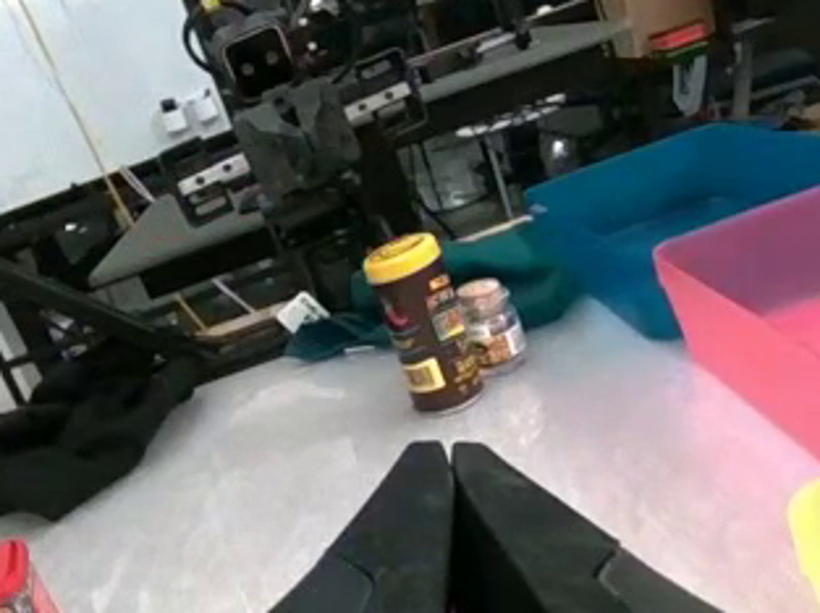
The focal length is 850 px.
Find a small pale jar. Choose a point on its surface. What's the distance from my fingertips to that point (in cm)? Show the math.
Where the fingertips would meet: pixel (458, 478), depth ≈ 10.9 cm
Small pale jar: pixel (491, 323), depth ≈ 57.9 cm
Ahead = object depth - fingertip depth = 57.9 - 10.9 = 47.0 cm
Right of the fingertips ≈ 6.8 cm
Down from the fingertips ≈ -2.5 cm
Total distance = sqrt(ahead^2 + right^2 + down^2) = sqrt(47.0^2 + 6.8^2 + (-2.5)^2) = 47.6 cm
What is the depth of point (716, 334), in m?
0.461
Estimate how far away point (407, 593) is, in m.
0.066
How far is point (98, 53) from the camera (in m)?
2.971
